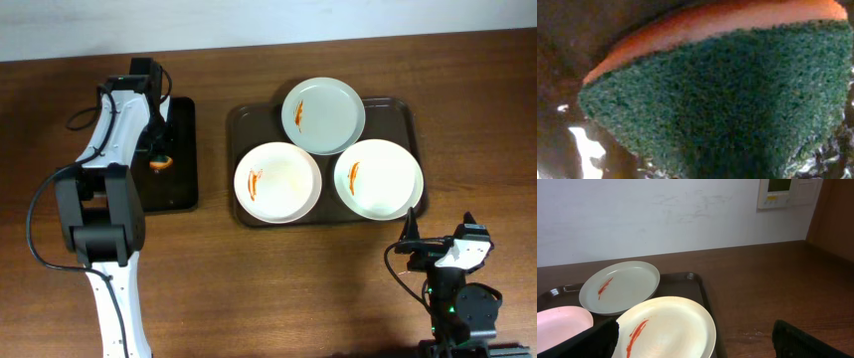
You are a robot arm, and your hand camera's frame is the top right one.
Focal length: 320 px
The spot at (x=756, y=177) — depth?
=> 0.078 metres
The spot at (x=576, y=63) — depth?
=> 0.097 metres
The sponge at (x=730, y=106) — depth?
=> 0.075 metres
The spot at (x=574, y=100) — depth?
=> 0.102 metres
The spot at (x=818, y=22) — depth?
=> 0.068 metres
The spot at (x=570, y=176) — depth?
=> 0.117 metres
